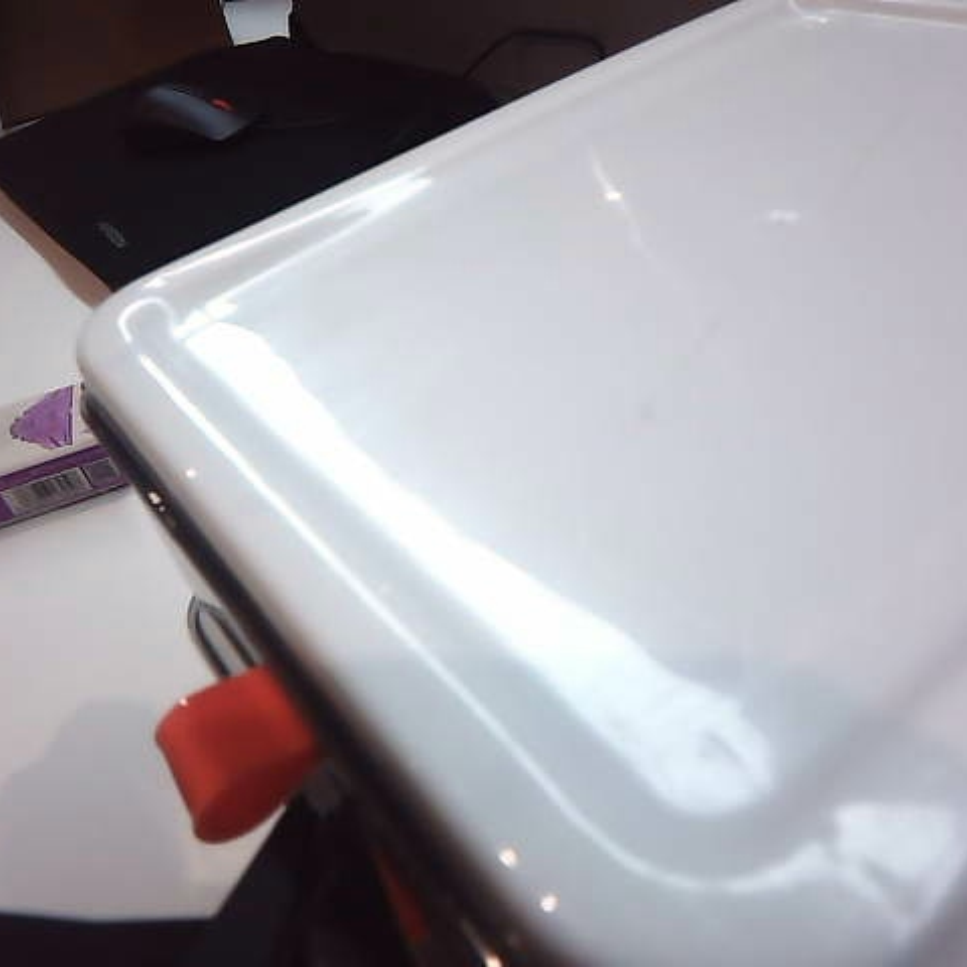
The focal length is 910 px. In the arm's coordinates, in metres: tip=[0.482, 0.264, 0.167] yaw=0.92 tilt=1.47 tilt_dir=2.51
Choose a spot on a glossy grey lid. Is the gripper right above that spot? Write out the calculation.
Glossy grey lid: at (659, 446)
Going straight down, the gripper lands at: (324, 836)
Gap right in the image ≈ 0.038 m
Gap up in the image ≈ 0.024 m
Image right, in the arm's axes = (cos(yaw), sin(yaw)) = (cos(0.92), sin(0.92)) = (0.606, 0.796)
Image up, in the arm's axes = (-sin(yaw), cos(yaw)) = (-0.796, 0.606)
Move = gap right · image right + gap up · image up = 0.038 · (0.606, 0.796) + 0.024 · (-0.796, 0.606) = (0.004, 0.045) m
Target = tip + move = (0.482, 0.264) + (0.004, 0.045) = (0.486, 0.309) m
Length of the move = √(0.004² + 0.045²) = 0.045 m
Lined up (within 0.02 m)? 0.045 ≥ 0.02, so no
